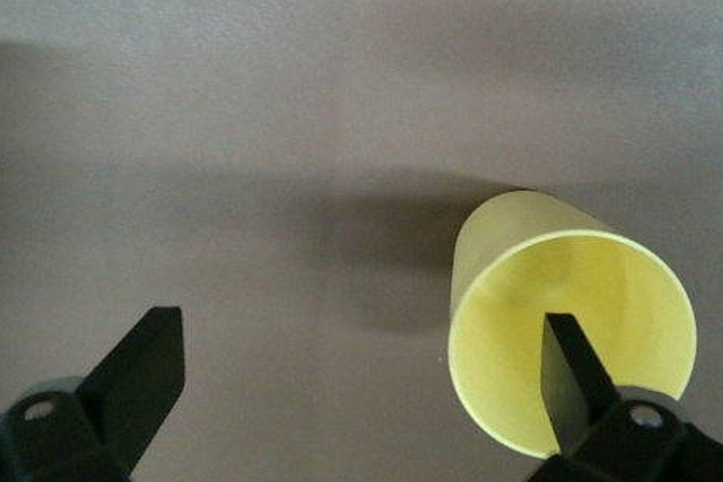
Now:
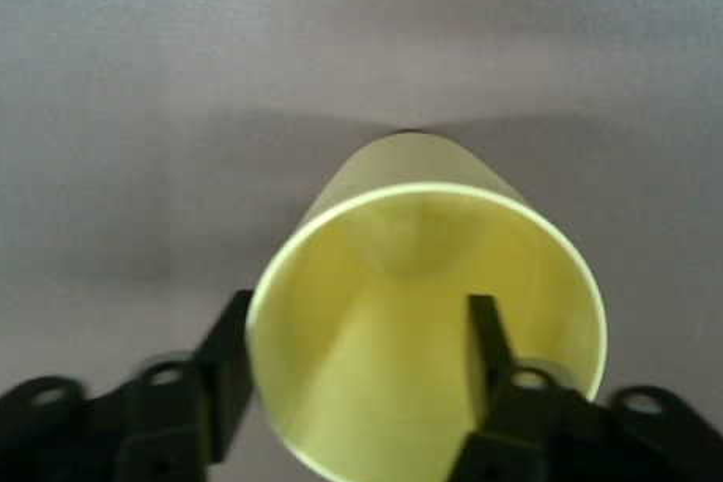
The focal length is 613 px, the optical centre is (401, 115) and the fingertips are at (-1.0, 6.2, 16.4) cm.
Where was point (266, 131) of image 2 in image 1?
[408, 184]
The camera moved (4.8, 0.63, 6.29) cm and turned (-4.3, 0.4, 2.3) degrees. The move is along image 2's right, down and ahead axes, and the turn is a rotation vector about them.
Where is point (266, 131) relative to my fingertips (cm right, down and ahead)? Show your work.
In image 1: (408, 184)
Lens distortion: small
Without the rotation = (408, 184) rotated by (4.3, -0.4, -2.3) degrees = (406, 137)
Disparity in x = 406 - 266 = 140 px
Pixels from centre = 406 - 401 = 5 px
Depth = (focal length × move right - pixels from centre × move ahead) / disparity = (613 × 4.8 - 5 × 6.29) / 140 = (2942.4 - 31.45) / 140 = 2910.95 / 140 = 20.8 cm
Right of the camera = (x - centre x) × depth / focal length = (266 - 401) × 20.8 / 613 = -4.6 cm
Down from the camera = (y - centre y) × depth / focal length = (131 - 115) × 20.8 / 613 = 0.5 cm
Offset = (right, down, depth) - fingertips = (-4.6, 0.5, 20.8) - (-1.0, 6.2, 16.4) = (-3.6, -5.7, 4.4) cm
Between the fingers? no
